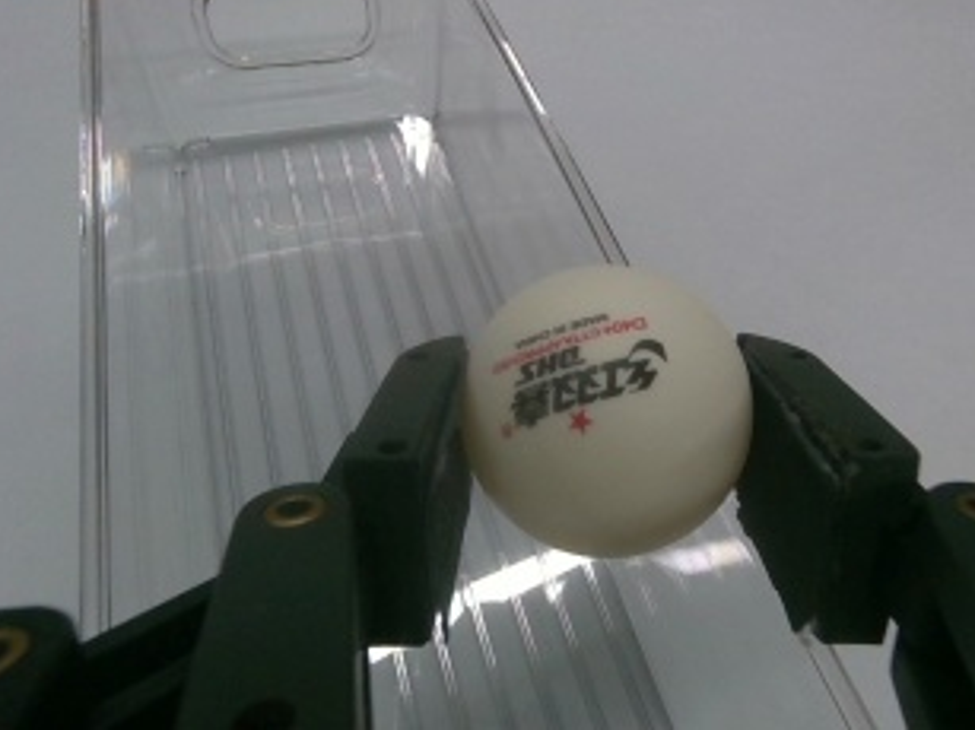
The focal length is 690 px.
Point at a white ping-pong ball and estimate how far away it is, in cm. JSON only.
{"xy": [605, 388], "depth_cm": 7.0}
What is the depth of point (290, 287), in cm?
21.7
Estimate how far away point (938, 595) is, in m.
0.063
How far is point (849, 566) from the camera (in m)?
0.072
